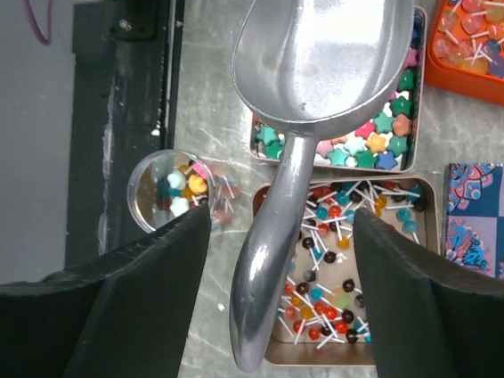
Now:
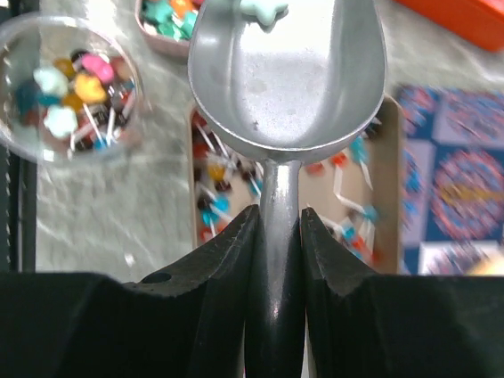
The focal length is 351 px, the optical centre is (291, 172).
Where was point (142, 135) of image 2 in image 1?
[232, 214]
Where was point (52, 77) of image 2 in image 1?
[177, 177]
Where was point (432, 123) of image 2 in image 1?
[494, 199]
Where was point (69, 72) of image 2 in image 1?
[186, 173]
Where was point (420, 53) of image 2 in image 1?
[474, 131]
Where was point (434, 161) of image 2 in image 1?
[501, 237]
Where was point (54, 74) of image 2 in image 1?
[178, 175]
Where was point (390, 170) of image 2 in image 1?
[435, 247]
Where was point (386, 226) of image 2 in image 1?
hidden
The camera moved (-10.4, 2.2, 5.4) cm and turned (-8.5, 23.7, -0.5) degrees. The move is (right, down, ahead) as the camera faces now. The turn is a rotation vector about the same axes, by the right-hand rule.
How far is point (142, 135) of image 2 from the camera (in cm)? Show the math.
Match in image 1: (232, 214)
Lens distortion: small
Without the rotation = (232, 214) rotated by (8.5, -23.7, 0.5) degrees = (62, 162)
Shift in x = 62 - 142 = -80 px
Pixels from centre = 62 - 291 = -229 px
Depth = (focal length · move right - pixels from centre · move ahead) / shift = (351 · (-10.4) - (-229) · 5.4) / (-80) = (-3650.4 - (-1236.6)) / (-80) = -2413.8 / (-80) = 30.2 cm
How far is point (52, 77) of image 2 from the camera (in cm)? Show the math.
Match in image 1: (177, 177)
Lens distortion: small
Without the rotation = (177, 177) rotated by (8.5, -23.7, 0.5) degrees = (-24, 116)
Shift in x = -24 - 52 = -76 px
Pixels from centre = -24 - 291 = -315 px
Depth = (focal length · move right - pixels from centre · move ahead) / shift = (351 · (-10.4) - (-315) · 5.4) / (-76) = (-3650.4 - (-1701)) / (-76) = -1949.4 / (-76) = 25.7 cm
